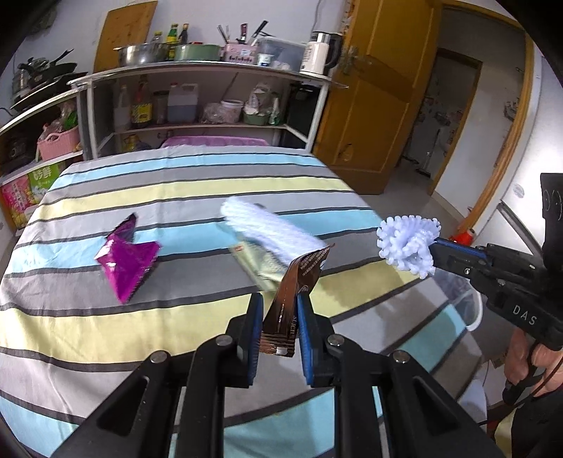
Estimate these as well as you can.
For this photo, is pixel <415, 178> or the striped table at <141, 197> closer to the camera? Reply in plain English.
In this photo, of pixel <415, 178> and the striped table at <141, 197>, the one closer to the camera is the striped table at <141, 197>.
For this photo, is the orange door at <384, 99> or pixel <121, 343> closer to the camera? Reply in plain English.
In this photo, of the orange door at <384, 99> and pixel <121, 343>, the one closer to the camera is pixel <121, 343>.
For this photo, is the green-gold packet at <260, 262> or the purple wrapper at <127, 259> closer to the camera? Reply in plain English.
In this photo, of the green-gold packet at <260, 262> and the purple wrapper at <127, 259>, the one closer to the camera is the purple wrapper.
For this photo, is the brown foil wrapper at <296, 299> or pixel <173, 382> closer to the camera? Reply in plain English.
In this photo, of the brown foil wrapper at <296, 299> and pixel <173, 382>, the one closer to the camera is pixel <173, 382>.
